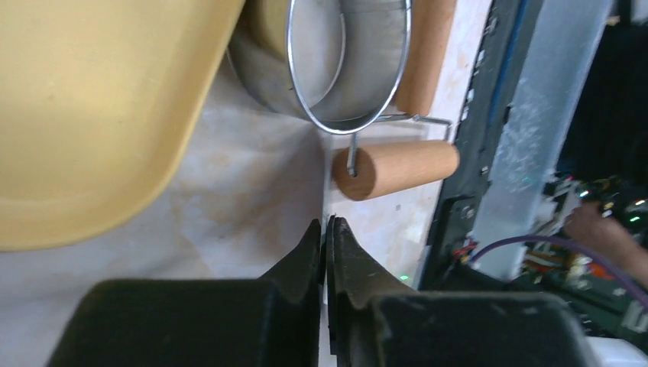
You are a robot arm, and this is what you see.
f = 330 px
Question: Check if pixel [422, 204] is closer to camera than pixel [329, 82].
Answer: No

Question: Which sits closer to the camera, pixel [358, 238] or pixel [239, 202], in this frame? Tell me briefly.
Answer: Should be pixel [239, 202].

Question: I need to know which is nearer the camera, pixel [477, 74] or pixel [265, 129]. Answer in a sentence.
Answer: Pixel [265, 129] is nearer the lens.

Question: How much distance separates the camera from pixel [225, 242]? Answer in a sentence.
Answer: The camera is 5.7 inches from pixel [225, 242].

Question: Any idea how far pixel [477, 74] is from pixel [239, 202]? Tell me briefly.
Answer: About 9.9 inches, straight-line.

